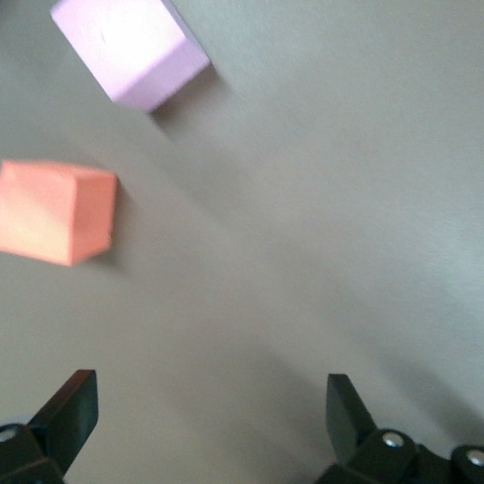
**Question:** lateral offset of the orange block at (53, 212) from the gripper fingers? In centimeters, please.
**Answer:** Left by 11.5 cm

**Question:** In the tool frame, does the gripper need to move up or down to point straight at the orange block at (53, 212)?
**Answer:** Up

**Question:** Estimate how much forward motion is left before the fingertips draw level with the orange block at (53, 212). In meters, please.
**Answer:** 0.108 m

